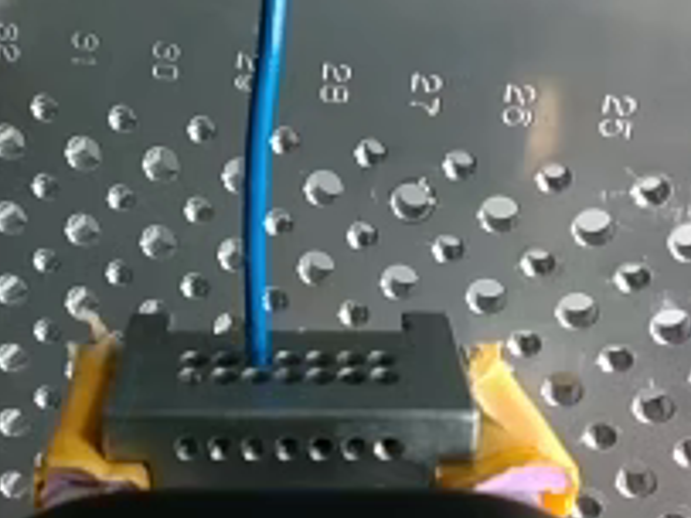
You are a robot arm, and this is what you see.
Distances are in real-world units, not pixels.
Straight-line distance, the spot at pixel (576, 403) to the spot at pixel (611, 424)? ~0.009 m
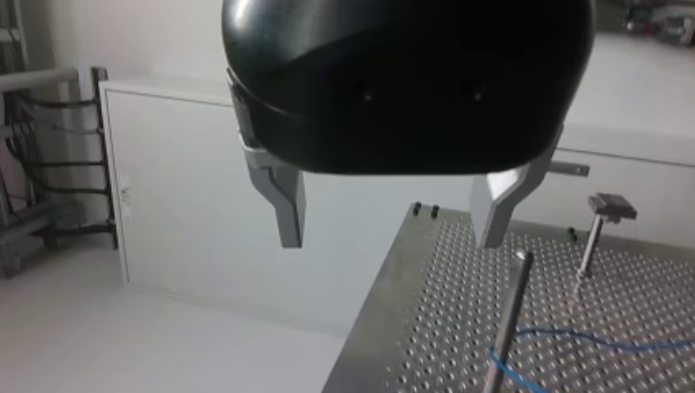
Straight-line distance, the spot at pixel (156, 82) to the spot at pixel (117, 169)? ~0.295 m
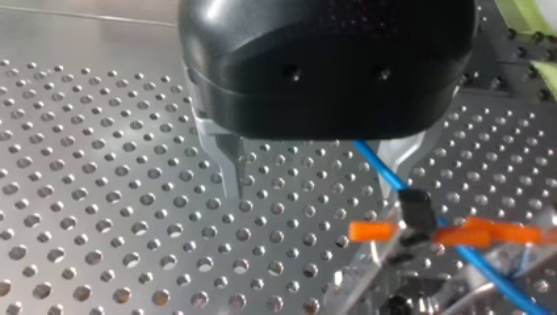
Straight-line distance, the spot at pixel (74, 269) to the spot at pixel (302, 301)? ~0.125 m
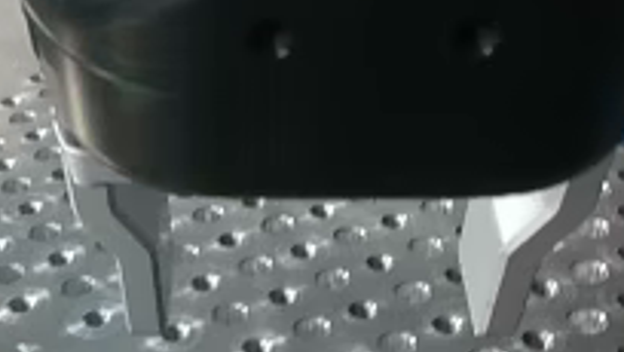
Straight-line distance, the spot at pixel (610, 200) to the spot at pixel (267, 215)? ~0.094 m
